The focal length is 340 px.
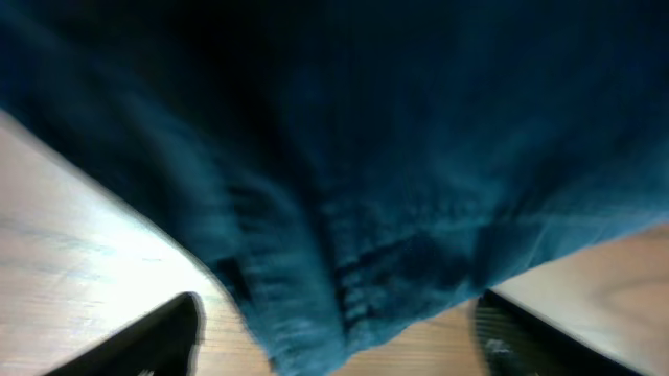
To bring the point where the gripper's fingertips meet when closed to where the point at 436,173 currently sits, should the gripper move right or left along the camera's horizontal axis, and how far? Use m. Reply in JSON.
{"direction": "right", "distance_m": 0.032}

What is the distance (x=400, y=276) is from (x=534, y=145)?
0.216ft

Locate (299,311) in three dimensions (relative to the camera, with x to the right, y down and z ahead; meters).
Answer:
(-0.014, 0.046, 0.126)

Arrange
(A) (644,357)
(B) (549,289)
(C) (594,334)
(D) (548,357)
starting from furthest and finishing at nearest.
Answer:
(A) (644,357) > (C) (594,334) > (B) (549,289) > (D) (548,357)

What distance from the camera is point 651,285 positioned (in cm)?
19.5

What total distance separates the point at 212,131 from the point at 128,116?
17 millimetres

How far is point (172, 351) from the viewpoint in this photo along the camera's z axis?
80 mm

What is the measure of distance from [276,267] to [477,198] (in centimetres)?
7.2

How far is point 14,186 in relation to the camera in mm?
73

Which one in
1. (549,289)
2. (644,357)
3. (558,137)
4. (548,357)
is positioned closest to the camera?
(548,357)

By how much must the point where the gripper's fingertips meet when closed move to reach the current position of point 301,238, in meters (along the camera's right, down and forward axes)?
(-0.010, -0.018, 0.012)

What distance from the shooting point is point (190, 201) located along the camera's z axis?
88mm

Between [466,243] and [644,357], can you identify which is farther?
[644,357]

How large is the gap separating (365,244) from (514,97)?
0.07 meters

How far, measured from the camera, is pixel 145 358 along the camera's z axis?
6.9 cm

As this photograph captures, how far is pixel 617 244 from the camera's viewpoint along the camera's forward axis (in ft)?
0.50

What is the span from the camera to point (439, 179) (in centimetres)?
10.9

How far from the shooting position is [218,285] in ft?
0.36

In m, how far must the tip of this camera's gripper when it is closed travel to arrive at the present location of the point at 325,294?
0.03

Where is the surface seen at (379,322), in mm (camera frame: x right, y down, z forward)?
(18, 57, 145)

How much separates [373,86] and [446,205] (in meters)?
0.05

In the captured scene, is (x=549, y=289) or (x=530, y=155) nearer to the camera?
(x=530, y=155)

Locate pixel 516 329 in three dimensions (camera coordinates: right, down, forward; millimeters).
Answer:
(39, 31, 73)

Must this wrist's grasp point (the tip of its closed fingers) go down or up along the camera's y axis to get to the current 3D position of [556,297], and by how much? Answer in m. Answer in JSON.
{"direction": "down", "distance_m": 0.023}

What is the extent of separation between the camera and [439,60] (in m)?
0.09

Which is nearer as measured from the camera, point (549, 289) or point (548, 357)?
point (548, 357)

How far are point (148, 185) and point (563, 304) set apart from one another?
0.21m
